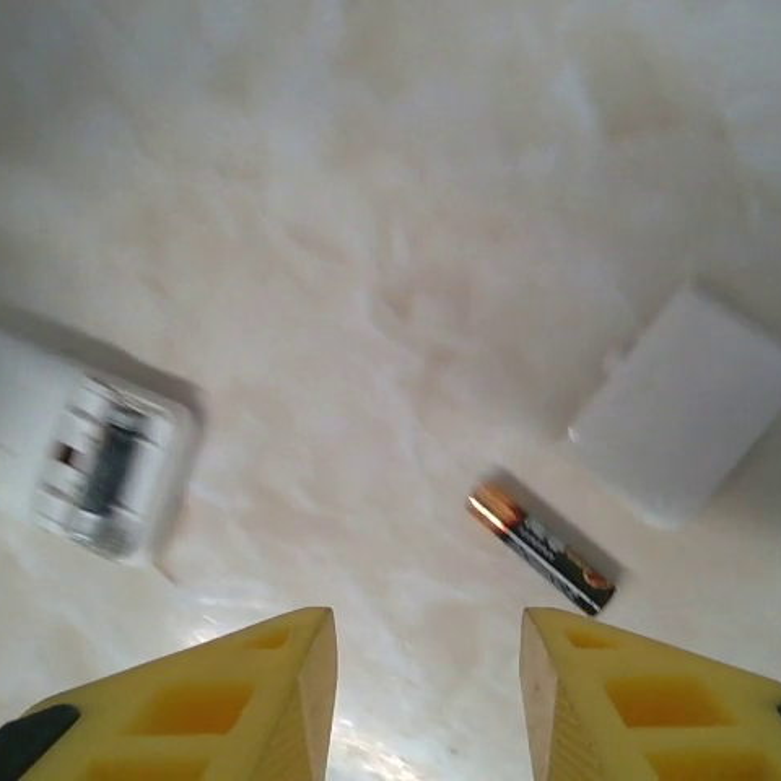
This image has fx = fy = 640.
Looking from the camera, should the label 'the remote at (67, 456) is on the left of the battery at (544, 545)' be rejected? No.
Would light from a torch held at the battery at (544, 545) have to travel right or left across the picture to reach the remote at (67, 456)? Left.
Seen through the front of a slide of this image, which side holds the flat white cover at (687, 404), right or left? Right.
